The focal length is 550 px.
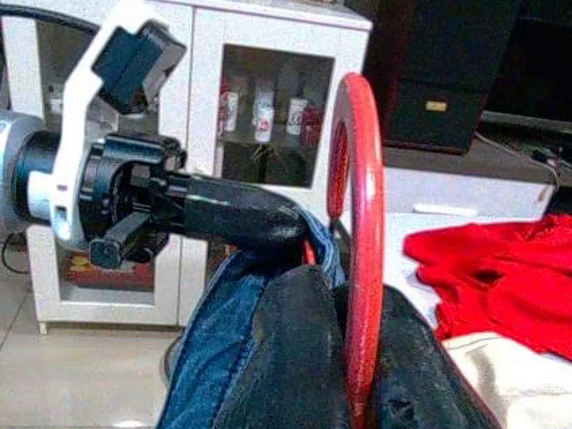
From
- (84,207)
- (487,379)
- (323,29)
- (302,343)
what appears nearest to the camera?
(302,343)

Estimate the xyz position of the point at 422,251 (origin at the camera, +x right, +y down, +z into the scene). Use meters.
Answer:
(0.165, 0.045, 0.651)

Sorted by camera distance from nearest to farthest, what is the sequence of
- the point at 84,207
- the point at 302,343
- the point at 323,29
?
the point at 302,343, the point at 84,207, the point at 323,29

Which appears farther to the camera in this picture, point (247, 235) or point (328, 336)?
point (247, 235)

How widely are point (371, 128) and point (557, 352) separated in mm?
522

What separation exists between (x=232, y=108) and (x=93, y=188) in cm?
101.6

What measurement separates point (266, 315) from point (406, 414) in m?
0.024

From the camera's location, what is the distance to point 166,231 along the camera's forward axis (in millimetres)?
266

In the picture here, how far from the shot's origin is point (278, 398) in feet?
0.193

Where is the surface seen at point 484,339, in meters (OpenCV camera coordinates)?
(0.181, 0.114, 0.486)

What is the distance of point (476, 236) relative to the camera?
0.652 meters

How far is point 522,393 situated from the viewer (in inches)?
16.20

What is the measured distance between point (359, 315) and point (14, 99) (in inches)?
47.66

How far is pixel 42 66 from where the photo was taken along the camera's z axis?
3.617 ft

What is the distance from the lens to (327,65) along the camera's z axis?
1.181m

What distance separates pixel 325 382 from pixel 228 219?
0.659 ft

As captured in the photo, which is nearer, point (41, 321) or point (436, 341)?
point (436, 341)

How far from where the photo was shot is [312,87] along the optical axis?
1215 mm

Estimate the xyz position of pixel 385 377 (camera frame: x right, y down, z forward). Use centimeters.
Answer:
(1.2, 2.0, 6.4)

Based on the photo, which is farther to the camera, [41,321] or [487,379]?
[41,321]

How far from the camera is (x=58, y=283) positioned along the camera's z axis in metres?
1.384

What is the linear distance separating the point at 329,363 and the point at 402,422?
10 mm

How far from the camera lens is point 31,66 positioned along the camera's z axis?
3.561 ft
